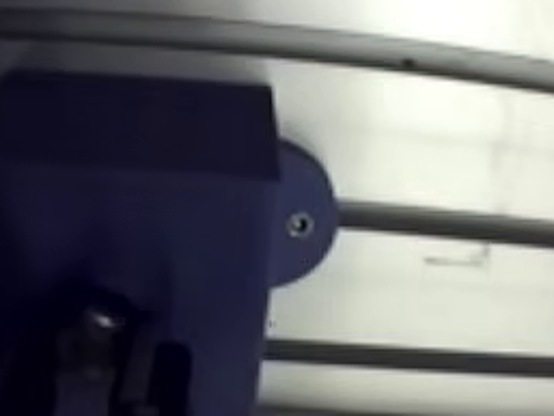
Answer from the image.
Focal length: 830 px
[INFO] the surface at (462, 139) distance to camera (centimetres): 24
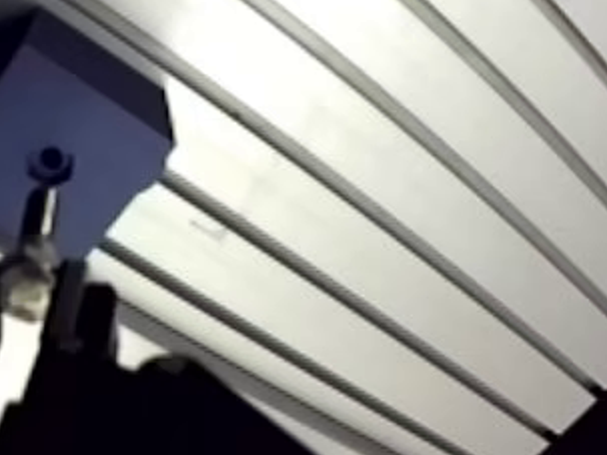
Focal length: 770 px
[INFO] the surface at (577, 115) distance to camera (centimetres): 42
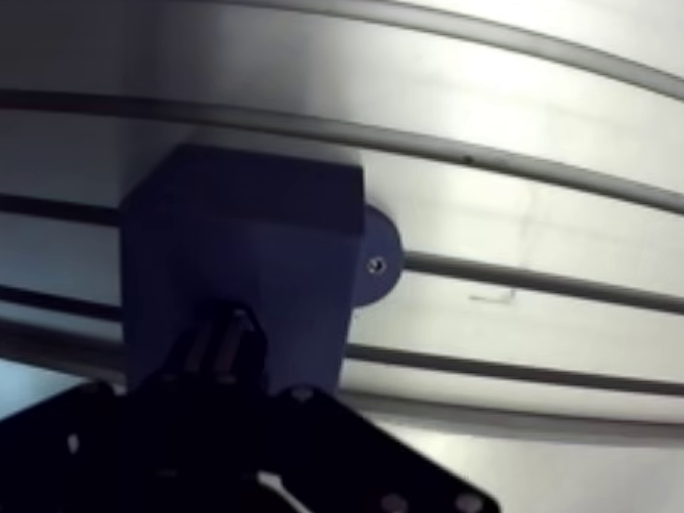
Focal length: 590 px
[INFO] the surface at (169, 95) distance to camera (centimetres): 22
